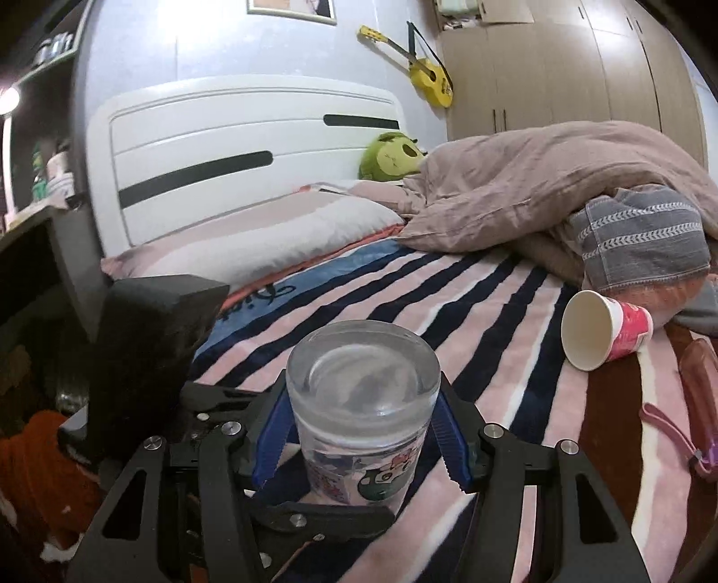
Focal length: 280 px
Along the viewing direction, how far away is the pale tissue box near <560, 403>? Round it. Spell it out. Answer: not in this picture
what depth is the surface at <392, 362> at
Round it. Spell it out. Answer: ten centimetres
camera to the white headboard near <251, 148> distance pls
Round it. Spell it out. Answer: seventy-five centimetres
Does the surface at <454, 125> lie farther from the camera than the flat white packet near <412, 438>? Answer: not in view
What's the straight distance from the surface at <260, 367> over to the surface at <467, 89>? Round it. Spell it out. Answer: two hundred twenty-eight centimetres
